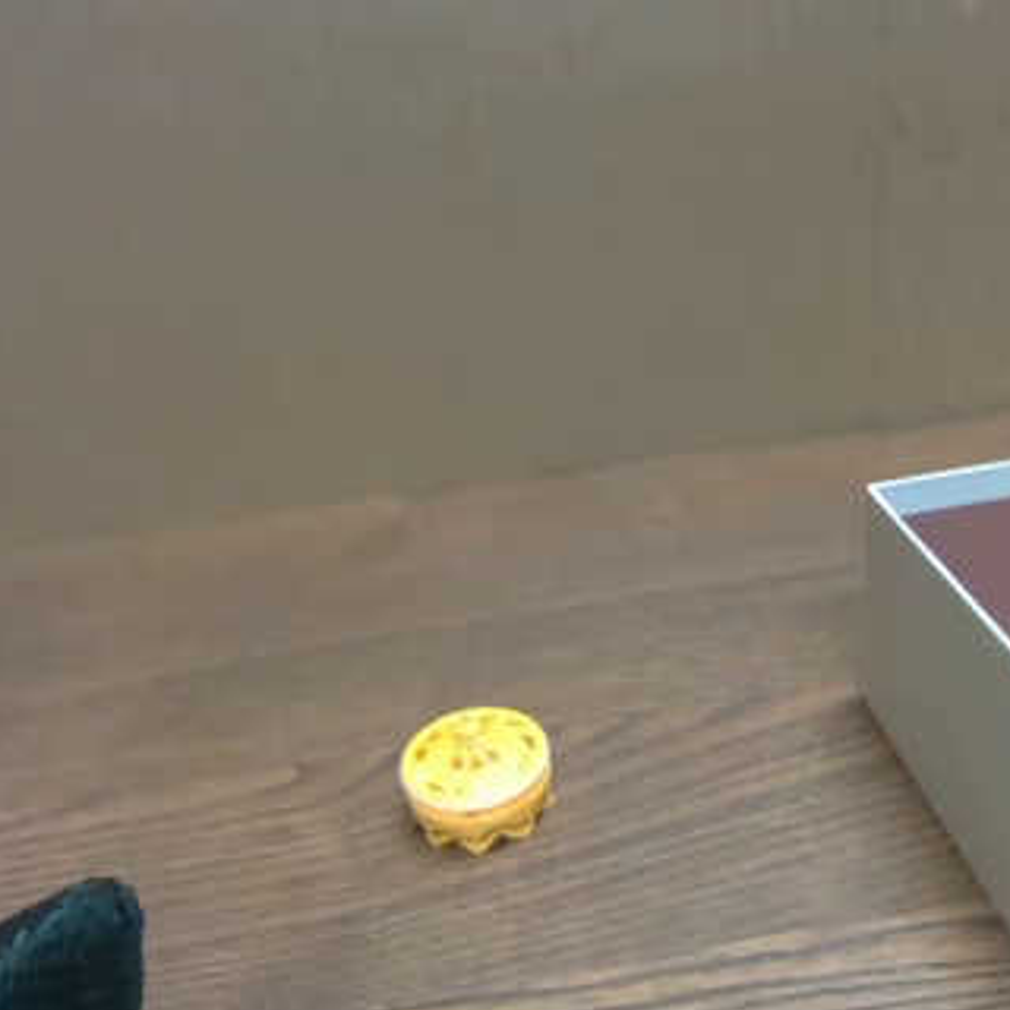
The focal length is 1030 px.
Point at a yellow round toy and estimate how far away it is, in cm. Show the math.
Pixel: (478, 759)
Opposite edges: (407, 799), (547, 759)
Size in pixels = √((547 - 407)² + (799 - 759)²) = 146 px
Actual size ≈ 4.7 cm
Distance from the camera = focal length · actual size / size in pixels = 1030 · 4.7 / 146 = 33.2 cm
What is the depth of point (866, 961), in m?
0.29
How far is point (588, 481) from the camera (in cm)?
59.6
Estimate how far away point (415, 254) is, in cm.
53.8
